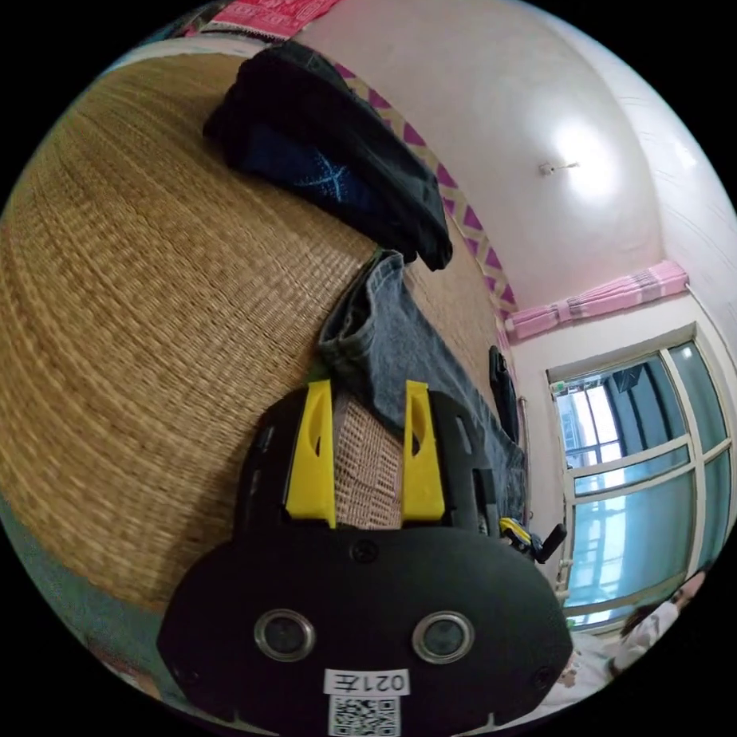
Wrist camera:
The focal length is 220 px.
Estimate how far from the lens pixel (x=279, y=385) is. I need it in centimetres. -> 13.7 centimetres
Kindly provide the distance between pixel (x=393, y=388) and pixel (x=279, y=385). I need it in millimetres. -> 123 millimetres
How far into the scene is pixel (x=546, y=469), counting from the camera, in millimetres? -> 1097 millimetres
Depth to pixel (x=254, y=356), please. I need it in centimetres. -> 12.7 centimetres
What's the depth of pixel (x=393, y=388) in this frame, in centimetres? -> 22.8 centimetres
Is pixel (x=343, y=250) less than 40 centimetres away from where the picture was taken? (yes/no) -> yes
